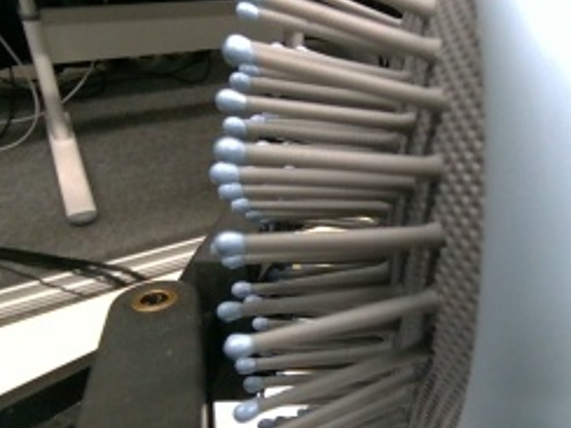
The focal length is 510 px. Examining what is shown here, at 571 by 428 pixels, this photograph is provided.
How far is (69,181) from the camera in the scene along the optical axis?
4.825ft

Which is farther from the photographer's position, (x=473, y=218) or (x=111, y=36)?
(x=111, y=36)

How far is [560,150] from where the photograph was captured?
48 millimetres

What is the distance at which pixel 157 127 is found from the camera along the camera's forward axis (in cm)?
176.6

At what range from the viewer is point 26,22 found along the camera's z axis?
1.37 m

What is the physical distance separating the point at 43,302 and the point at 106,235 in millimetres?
226

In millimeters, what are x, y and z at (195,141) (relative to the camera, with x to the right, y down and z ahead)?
(-285, -237, 1722)

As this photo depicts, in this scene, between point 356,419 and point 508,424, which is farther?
point 356,419

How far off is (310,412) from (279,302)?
1.8 cm

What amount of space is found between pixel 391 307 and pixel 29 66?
199.5 centimetres

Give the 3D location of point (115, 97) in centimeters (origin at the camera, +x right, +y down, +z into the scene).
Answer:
(-58.2, -40.9, 188.4)

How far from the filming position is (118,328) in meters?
0.08

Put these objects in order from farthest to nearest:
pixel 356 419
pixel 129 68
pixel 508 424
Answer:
pixel 129 68
pixel 356 419
pixel 508 424

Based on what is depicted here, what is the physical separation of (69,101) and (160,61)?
0.42 meters

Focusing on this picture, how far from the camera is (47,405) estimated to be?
3.01 inches

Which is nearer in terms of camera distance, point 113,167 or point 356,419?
point 356,419

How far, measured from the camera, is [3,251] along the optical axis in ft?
4.31

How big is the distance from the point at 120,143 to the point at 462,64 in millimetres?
1709

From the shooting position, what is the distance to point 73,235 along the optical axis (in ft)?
4.52

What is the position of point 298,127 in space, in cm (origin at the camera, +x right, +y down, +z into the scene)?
(0.2, -1.3, 7.9)

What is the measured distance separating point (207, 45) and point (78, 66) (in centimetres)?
56.5

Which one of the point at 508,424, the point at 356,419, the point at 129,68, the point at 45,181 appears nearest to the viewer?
the point at 508,424

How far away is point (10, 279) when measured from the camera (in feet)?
4.16
